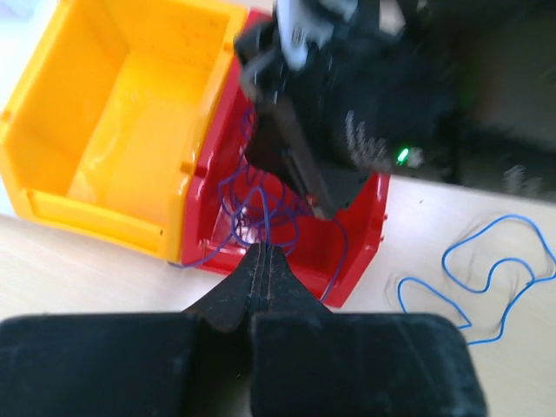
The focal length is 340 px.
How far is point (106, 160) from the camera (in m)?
0.274
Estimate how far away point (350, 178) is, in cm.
16.8
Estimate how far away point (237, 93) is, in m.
0.215
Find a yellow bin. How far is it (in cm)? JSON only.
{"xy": [107, 116], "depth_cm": 28.0}
